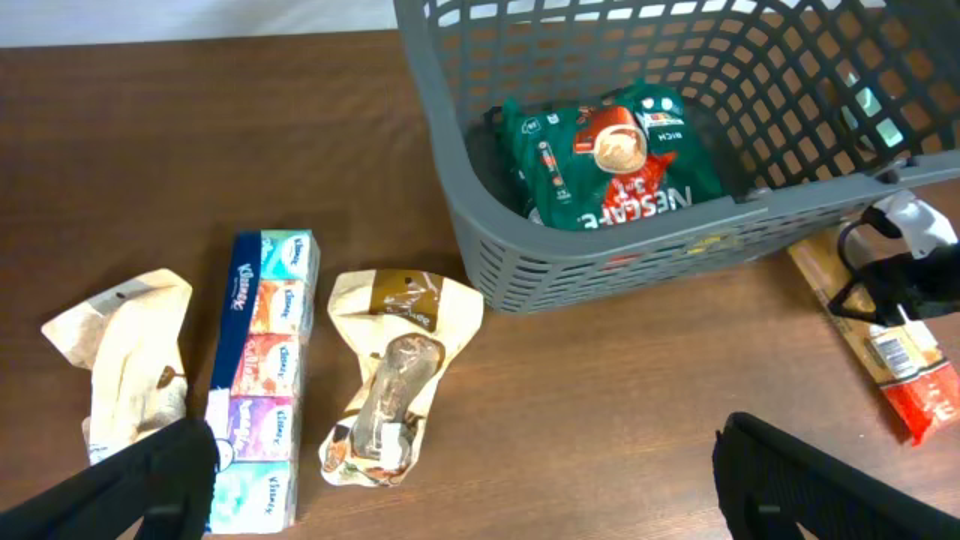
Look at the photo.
Which way, left or right, would I slide the gripper in a photo edit to move it away from the beige snack packet at x=405, y=314? right
If the robot turned its wrist camera as little as possible so that the tissue multipack at x=275, y=261 just slipped out of view, would it turn right or left? right
Would a rule saying the gripper must be to the left of the beige snack packet at x=405, y=314, in the camera's view, be satisfied? no
